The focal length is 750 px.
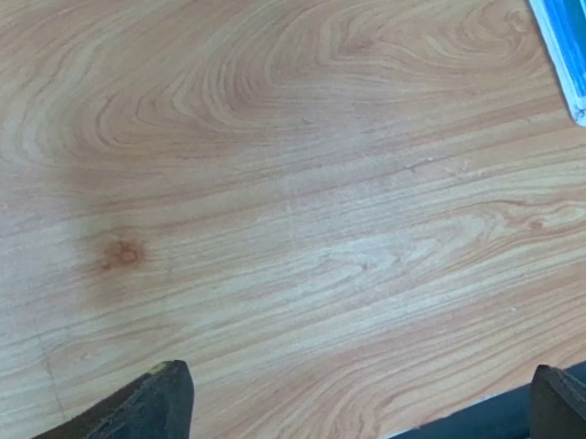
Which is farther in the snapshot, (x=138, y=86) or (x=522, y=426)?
(x=522, y=426)

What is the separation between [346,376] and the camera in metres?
0.326

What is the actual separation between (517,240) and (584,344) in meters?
0.066

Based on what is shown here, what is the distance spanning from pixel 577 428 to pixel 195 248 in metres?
0.216

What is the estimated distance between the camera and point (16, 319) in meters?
0.293

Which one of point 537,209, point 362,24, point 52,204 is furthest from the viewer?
point 537,209

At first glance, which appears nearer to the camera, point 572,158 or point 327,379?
point 327,379

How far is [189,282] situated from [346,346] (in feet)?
0.244

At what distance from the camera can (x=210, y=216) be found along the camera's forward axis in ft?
1.011

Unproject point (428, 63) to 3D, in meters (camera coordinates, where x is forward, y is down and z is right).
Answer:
(0.325, -0.067, 0.059)

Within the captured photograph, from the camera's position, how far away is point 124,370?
30.4 centimetres

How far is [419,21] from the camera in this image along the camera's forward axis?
0.323 m

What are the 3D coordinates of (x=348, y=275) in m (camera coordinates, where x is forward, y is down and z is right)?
(0.323, 0.025, 0.025)

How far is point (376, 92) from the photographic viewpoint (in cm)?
32.1

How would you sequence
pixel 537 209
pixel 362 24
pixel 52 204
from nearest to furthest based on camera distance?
pixel 52 204 → pixel 362 24 → pixel 537 209

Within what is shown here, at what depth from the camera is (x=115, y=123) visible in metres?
0.298

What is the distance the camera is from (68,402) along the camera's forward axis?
299mm

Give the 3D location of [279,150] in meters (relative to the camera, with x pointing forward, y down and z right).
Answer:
(0.313, -0.028, -0.005)

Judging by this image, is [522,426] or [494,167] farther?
[522,426]

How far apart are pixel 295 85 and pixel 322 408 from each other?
13.9 centimetres

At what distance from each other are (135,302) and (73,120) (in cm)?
7.3

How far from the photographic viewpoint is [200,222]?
307 mm

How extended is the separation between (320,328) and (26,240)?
0.122 metres
